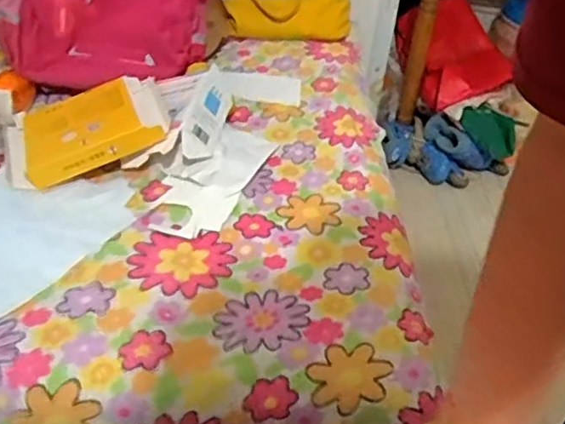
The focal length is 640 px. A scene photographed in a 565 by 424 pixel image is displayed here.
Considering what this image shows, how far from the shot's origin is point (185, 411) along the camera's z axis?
29.04 inches

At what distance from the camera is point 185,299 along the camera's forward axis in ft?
2.728

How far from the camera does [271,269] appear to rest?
880 mm

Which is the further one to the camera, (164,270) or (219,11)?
(219,11)

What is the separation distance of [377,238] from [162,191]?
1.094ft

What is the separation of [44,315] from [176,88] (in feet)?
1.460

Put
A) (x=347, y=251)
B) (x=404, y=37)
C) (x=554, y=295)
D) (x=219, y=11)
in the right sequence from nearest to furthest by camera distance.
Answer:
1. (x=554, y=295)
2. (x=347, y=251)
3. (x=219, y=11)
4. (x=404, y=37)

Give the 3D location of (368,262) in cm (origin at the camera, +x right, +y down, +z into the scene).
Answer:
(12.4, 7.2, 90.5)

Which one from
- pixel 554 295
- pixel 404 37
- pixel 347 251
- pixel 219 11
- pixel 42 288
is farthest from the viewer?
pixel 404 37

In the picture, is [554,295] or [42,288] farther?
[42,288]

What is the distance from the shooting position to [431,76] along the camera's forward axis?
73.12 inches

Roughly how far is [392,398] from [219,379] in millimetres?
209

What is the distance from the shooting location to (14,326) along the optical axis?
76.9 centimetres

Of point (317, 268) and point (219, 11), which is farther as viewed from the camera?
point (219, 11)

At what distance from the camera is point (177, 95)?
105.1cm

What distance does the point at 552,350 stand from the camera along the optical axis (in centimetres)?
33.7

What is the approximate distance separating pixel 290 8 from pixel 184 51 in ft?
1.082

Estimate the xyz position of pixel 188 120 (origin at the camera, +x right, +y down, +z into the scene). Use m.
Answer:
(-0.141, -0.139, 0.980)

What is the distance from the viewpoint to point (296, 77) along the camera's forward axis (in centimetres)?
128.3

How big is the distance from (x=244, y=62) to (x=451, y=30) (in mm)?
817

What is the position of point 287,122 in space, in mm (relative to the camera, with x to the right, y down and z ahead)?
(10, -166, 1178)

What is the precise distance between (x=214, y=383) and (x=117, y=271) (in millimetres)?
211

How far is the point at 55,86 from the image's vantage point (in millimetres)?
1156
